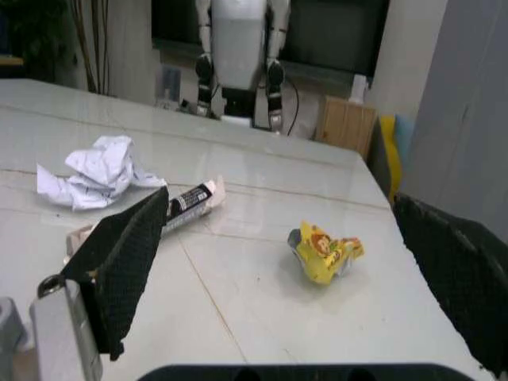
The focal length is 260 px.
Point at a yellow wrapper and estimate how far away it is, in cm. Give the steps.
Location: (325, 257)
Edges: (318, 283), (331, 240)
Apparent span = √((331 - 318)² + (283 - 240)²) = 45 px
Actual span ≈ 4.7 cm
Depth = focal length · actual span / apparent span = 260 · 4.7 / 45 = 27.2 cm
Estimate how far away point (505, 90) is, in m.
0.885
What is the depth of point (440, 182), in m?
1.138
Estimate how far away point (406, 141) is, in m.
1.837
